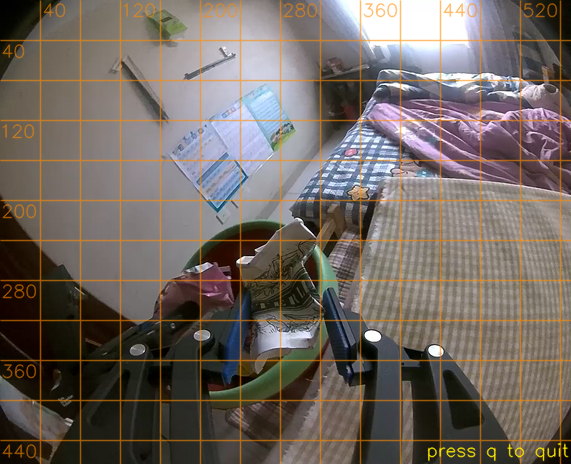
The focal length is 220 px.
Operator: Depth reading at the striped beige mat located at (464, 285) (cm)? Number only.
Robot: 17
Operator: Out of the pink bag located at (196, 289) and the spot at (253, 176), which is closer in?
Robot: pink bag located at (196, 289)
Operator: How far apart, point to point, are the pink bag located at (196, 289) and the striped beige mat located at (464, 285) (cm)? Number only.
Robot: 27
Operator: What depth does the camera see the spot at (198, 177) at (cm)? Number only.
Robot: 134
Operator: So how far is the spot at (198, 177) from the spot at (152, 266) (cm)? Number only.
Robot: 66
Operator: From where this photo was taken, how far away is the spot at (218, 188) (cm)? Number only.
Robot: 148
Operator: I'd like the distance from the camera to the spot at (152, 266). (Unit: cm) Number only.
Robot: 119
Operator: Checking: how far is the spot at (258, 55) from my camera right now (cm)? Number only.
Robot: 146
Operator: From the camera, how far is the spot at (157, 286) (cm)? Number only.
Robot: 122
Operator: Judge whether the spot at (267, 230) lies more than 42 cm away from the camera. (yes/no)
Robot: no
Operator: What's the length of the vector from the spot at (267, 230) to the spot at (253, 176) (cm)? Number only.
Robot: 151
